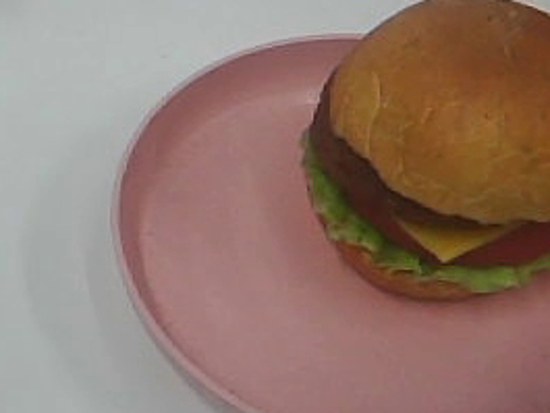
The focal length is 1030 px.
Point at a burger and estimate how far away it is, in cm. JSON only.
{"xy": [470, 142], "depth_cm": 35.4}
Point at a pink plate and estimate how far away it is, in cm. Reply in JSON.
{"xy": [252, 277], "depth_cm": 42.0}
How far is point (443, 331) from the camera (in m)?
0.402
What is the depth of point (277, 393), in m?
0.386
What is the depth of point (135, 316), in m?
0.415
